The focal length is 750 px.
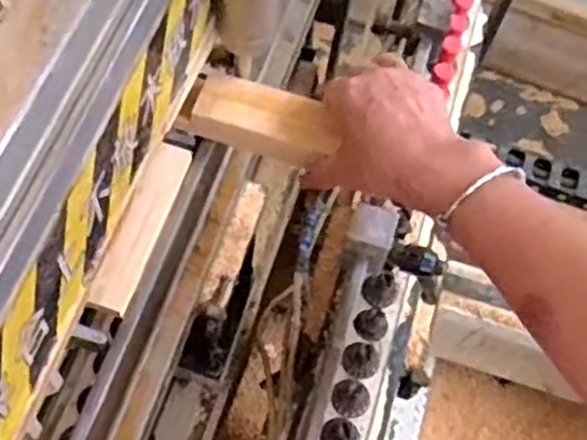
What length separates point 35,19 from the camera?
0.918ft

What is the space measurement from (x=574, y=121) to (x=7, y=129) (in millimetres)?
1571

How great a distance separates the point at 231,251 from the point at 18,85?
44.0 centimetres

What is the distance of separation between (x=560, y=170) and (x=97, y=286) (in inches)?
37.04

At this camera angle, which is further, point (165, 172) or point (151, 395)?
point (151, 395)

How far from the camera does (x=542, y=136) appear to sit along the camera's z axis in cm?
165.7

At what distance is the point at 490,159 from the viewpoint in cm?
43.2

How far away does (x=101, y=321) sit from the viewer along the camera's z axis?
0.47 metres

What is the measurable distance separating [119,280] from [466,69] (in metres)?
0.45

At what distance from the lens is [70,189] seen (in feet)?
1.12

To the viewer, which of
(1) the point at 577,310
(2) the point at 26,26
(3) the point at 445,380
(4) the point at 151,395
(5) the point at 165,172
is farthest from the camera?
(3) the point at 445,380

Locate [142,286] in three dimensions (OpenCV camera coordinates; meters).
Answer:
(-0.101, 0.044, 0.499)

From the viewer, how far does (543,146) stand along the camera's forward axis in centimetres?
165.8

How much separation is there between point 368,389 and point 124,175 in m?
0.28

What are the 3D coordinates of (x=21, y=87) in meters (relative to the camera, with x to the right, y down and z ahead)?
(-0.099, -0.048, 0.269)

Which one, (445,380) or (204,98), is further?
(445,380)

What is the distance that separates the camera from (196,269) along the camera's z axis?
25.78 inches

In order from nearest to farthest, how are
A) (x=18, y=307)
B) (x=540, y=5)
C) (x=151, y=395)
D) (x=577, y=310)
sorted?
1. (x=18, y=307)
2. (x=577, y=310)
3. (x=151, y=395)
4. (x=540, y=5)

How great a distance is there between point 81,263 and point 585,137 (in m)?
1.47

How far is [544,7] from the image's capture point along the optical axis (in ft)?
5.05

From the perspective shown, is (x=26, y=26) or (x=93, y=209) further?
(x=93, y=209)

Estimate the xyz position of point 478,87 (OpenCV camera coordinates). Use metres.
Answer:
(0.408, -0.292, 1.678)

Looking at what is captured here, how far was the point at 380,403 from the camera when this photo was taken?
608 mm
